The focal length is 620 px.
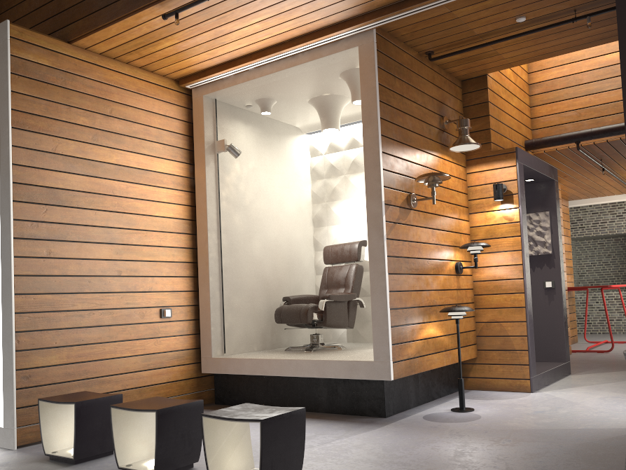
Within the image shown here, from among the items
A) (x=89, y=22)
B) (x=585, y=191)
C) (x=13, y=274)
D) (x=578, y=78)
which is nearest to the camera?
(x=13, y=274)

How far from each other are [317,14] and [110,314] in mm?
2859

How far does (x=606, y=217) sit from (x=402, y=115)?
30.0 ft

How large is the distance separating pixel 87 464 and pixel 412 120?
3584 mm

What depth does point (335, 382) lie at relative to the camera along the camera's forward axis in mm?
5091

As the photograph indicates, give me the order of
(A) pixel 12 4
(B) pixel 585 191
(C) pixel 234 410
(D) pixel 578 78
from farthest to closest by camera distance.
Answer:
(B) pixel 585 191 > (D) pixel 578 78 > (A) pixel 12 4 > (C) pixel 234 410

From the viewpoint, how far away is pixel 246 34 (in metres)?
5.00

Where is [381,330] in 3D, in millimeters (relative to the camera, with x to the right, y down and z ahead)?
(521, 719, 4643)

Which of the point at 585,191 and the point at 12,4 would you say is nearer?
the point at 12,4

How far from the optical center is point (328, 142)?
23.3ft

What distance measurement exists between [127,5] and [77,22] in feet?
2.00

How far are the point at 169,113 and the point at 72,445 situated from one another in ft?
10.0

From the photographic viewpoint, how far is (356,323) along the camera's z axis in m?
6.75

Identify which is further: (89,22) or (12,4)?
(12,4)

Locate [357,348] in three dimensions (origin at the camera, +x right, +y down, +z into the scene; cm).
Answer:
(43, 110, 594)

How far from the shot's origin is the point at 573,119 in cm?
693

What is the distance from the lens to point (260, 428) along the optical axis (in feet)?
9.57

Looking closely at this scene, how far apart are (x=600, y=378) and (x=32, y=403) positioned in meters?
5.36

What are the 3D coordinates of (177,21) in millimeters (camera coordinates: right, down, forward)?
(-939, -1480, 4415)

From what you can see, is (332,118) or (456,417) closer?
(456,417)

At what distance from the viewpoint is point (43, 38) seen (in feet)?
16.0

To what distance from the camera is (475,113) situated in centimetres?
614

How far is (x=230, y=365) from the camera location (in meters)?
5.53
